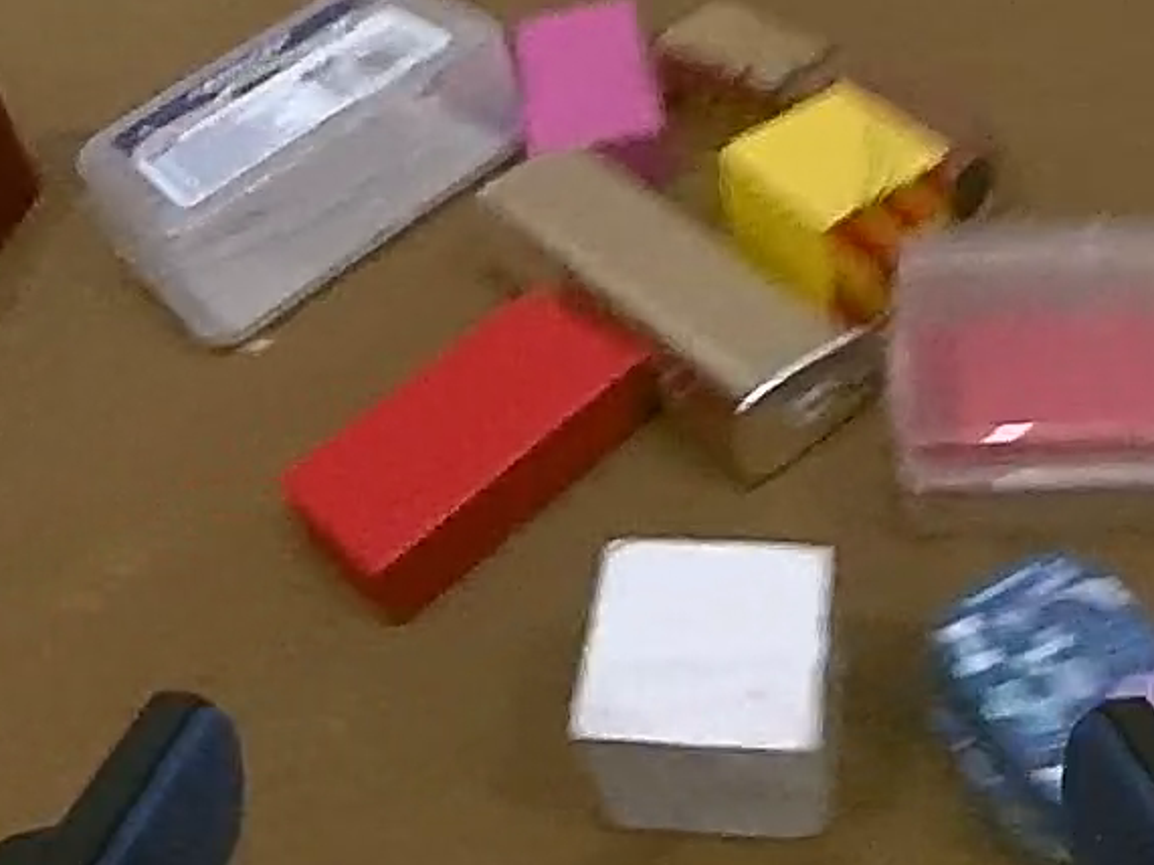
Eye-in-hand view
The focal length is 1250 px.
The span of the white block at x=696, y=716 from edge to edge is 33 mm.
Of the white block at x=696, y=716 and the pink rectangular block at x=585, y=69, the one with the larger depth is the pink rectangular block.
The yellow cube at x=821, y=188 and the pink rectangular block at x=585, y=69 are 86 mm apart.
